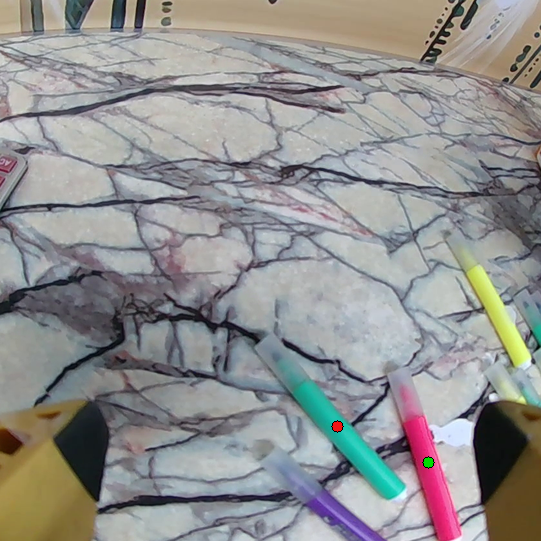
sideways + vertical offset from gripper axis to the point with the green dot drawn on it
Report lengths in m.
0.092 metres right, 0.155 metres down

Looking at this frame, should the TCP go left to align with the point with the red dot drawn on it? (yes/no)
No

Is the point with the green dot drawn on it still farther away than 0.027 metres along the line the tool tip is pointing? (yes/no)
Yes

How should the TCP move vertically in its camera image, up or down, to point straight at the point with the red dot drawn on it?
Down

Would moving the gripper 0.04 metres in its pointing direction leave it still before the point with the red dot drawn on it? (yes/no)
Yes

